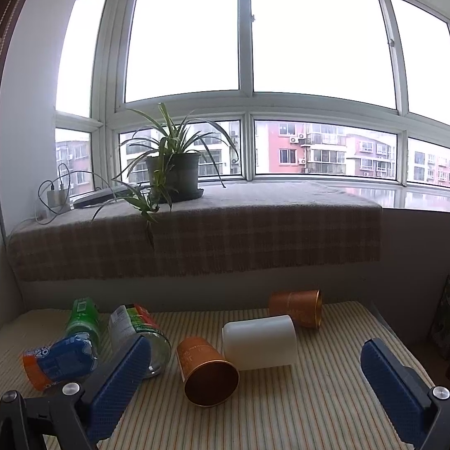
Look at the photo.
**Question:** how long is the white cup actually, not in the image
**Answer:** 9.7 cm.

